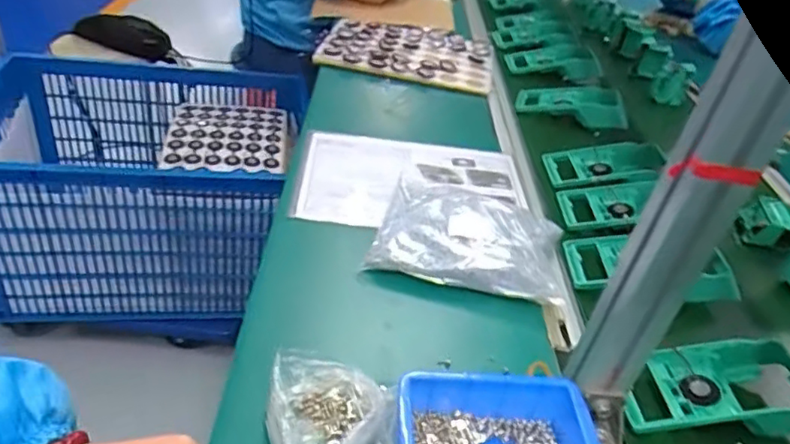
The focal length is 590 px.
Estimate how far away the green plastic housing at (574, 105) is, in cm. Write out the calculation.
Edge pixels: (514, 108), (624, 108)
Physical size ≈ 19.5 cm
Size in pixels = 624 − 514 = 110 px
Distance = focal length × physical size / size in pixels = 590 × 19.5 / 110 = 104.6 cm
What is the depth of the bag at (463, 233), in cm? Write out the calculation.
Edge pixels: (364, 256), (566, 294)
Physical size ≈ 24.0 cm
Size in pixels = √((566 − 364)² + (294 − 256)²) = 206 px
Distance = focal length × physical size / size in pixels = 590 × 24.0 / 206 = 68.7 cm
